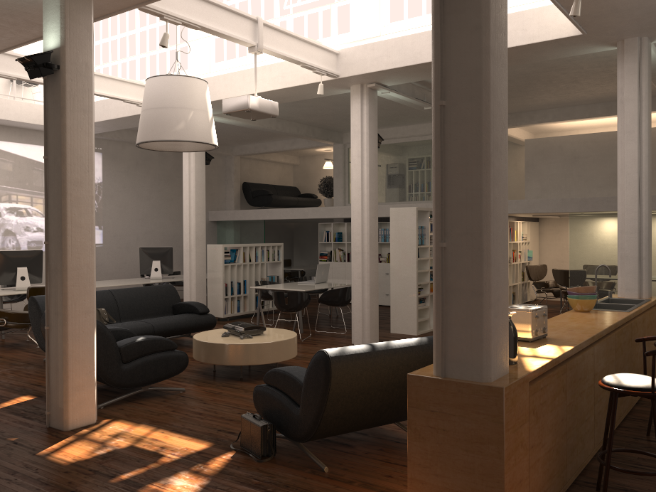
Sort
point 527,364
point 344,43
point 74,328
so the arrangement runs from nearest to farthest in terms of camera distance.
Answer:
point 527,364, point 74,328, point 344,43

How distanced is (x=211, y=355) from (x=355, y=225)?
4.17m

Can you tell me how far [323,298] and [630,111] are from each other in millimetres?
7075

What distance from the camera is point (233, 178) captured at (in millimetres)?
22679

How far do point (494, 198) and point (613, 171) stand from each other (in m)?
13.4

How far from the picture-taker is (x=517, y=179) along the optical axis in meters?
20.8

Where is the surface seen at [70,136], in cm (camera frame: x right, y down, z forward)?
(-283, -120, 686)

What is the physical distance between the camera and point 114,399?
25.9 ft

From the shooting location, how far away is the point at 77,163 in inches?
273

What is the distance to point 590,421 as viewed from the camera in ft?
19.3

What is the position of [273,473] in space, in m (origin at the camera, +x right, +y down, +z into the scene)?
(-0.49, 2.04, 5.65)

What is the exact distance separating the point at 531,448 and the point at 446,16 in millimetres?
3024

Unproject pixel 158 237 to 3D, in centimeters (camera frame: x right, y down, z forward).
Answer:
(-548, -29, 2033)

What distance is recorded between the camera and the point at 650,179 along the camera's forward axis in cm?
950

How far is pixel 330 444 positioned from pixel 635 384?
2.99 m

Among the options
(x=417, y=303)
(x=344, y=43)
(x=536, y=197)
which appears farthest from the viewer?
(x=536, y=197)

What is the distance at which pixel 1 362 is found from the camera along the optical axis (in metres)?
10.6

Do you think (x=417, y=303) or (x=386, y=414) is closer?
(x=386, y=414)

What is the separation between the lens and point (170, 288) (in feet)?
42.4

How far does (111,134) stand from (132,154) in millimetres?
1178

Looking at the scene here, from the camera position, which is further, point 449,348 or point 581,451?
point 581,451

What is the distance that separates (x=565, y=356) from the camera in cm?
517

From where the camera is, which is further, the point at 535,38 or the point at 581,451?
the point at 535,38
